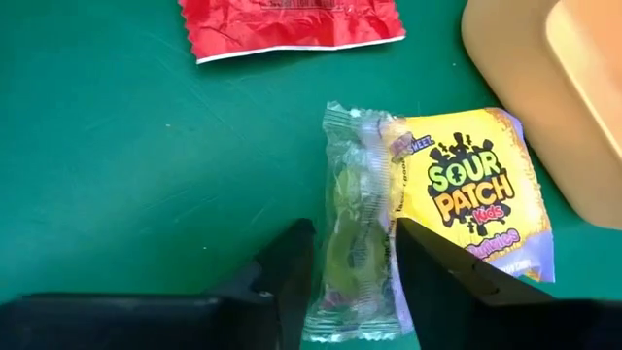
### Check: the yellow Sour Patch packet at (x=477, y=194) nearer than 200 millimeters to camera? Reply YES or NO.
YES.

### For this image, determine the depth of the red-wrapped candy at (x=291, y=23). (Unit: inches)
4.2 inches.

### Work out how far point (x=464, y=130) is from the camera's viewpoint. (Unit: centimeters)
12.1 centimeters.

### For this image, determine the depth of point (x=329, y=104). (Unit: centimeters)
11.4 centimeters.

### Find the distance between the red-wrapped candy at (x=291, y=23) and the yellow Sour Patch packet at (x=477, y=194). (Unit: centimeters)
9.1 centimeters.

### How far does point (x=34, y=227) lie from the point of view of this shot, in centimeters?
7.9 centimeters.

